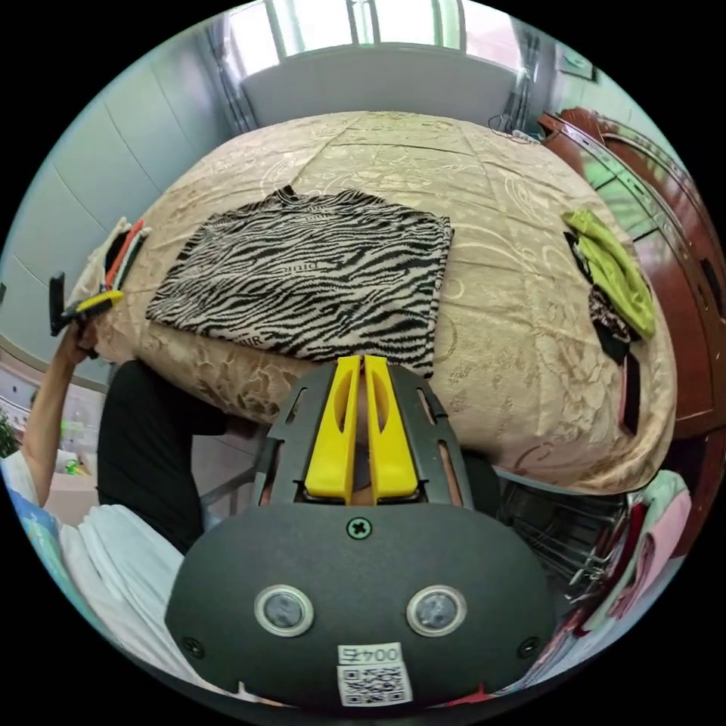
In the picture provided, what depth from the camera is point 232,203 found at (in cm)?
49.8

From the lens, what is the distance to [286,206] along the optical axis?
0.445m

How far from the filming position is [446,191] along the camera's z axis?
1.461 ft

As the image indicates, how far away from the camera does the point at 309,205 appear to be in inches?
17.39

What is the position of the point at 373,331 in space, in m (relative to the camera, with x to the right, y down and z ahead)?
(0.012, -0.051, 0.296)

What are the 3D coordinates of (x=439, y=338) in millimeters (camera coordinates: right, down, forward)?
(116, -46, 319)

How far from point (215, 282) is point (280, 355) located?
0.253 meters

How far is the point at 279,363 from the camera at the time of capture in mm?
320

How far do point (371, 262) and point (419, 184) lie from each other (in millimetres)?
373

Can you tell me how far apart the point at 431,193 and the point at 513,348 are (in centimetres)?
46.4

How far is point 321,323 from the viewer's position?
0.319 metres

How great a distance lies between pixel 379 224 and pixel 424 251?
0.125 metres

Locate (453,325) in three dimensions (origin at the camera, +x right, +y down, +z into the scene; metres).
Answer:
(0.144, -0.068, 0.325)

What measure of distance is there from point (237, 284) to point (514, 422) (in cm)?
54.7

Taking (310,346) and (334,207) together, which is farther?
(334,207)

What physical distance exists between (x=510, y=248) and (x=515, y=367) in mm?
305

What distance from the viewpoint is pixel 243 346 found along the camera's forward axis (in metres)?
0.329

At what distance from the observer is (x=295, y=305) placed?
0.331m

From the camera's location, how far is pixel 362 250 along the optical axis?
1.211 ft
